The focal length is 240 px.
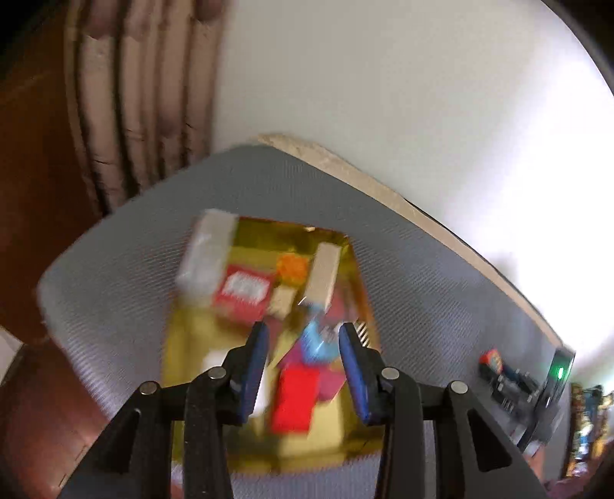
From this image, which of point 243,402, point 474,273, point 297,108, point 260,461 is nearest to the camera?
point 243,402

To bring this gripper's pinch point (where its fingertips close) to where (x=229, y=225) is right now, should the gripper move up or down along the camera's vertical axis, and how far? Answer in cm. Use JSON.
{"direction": "up", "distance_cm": 7.3}

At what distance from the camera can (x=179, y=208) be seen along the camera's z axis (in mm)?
305

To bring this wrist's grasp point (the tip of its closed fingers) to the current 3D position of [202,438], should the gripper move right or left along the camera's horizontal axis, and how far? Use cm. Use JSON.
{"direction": "left", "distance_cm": 2.7}

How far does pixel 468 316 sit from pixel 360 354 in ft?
1.150

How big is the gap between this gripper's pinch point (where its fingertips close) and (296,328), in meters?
0.109

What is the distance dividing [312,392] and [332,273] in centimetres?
12.0

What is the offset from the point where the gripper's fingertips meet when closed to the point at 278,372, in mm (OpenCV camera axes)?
(-23, 67, 74)

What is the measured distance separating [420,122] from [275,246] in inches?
15.29

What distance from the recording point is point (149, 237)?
26.2cm

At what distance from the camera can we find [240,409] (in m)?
0.065

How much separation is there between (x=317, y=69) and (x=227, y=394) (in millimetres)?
574

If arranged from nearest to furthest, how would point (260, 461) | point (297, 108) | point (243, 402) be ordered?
point (243, 402)
point (260, 461)
point (297, 108)

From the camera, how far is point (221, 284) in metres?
0.200

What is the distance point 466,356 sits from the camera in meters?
0.273

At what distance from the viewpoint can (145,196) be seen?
30.3 cm

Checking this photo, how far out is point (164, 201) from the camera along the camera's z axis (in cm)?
30.6

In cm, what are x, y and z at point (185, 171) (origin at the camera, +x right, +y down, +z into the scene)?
(-21.1, -16.3, 36.1)

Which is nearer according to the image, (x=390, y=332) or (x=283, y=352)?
(x=283, y=352)

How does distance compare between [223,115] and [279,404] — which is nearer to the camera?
[279,404]

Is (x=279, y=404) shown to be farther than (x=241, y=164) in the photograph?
No

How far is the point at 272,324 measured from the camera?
8.58 inches

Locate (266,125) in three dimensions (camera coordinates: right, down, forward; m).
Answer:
(-0.100, -0.366, 0.546)

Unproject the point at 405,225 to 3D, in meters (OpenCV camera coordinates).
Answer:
(0.195, -0.072, 0.420)

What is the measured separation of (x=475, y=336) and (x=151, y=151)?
2.850ft

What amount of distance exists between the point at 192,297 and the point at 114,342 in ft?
0.344

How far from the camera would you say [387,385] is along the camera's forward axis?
0.229ft
